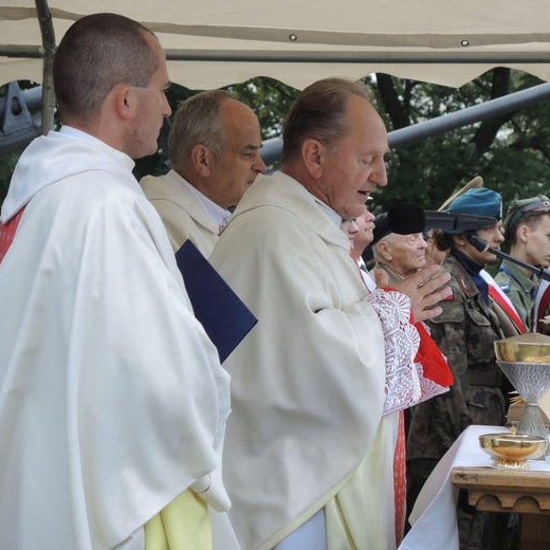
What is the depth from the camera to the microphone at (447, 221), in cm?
345.1
